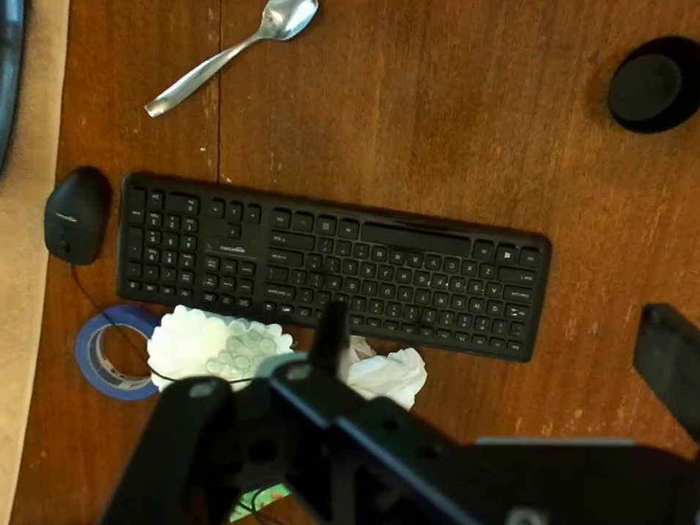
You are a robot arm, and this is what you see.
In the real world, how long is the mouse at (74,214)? ~11 centimetres
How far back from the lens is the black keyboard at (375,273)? ~56 centimetres
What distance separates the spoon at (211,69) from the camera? ~53 centimetres
